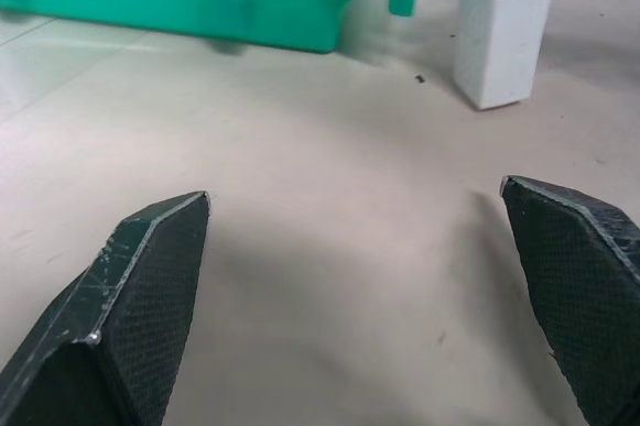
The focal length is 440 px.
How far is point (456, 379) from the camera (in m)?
0.08
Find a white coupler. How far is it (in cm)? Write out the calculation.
Pixel: (501, 40)
Endpoints: (455, 35), (539, 45)
Size in pixels = sqrt((539 - 455)^2 + (45 - 35)^2) = 85 px
Real size ≈ 2.5 cm
Distance = focal length * real size / size in pixels = 440 * 2.5 / 85 = 12.9 cm
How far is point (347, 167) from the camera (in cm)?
12.0
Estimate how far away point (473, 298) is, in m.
0.09
